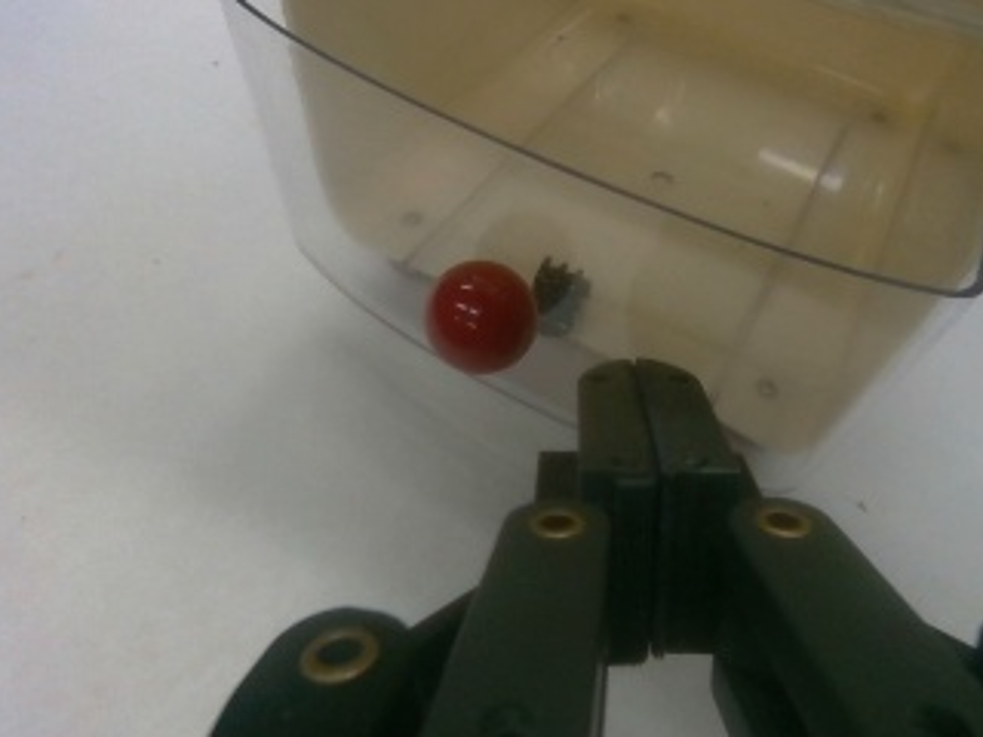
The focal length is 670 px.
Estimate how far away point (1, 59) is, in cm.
20.9
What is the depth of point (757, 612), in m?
0.061
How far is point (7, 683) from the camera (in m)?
0.115
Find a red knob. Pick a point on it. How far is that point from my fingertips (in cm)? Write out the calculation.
Where the fingertips would meet: pixel (626, 407), depth ≈ 11.2 cm
Red knob: pixel (480, 311), depth ≈ 8.3 cm
Ahead = object depth − fingertip depth = 8.3 − 11.2 = -2.9 cm
Right of the fingertips ≈ -2.0 cm
Down from the fingertips ≈ -1.4 cm
Straight-line distance = √(ahead² + right² + down²) = √((-2.9)² + (-2.0)² + (-1.4)²) = 3.8 cm
